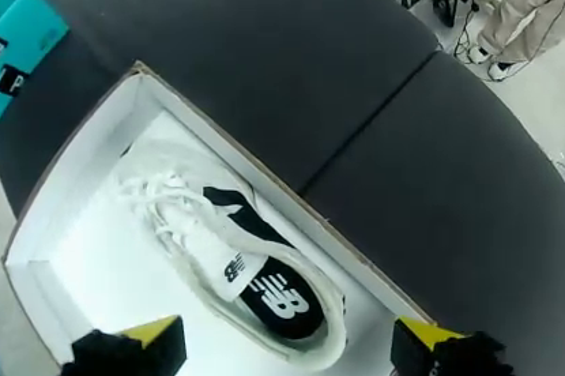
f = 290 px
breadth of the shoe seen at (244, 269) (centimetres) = 8
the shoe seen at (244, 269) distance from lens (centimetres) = 22
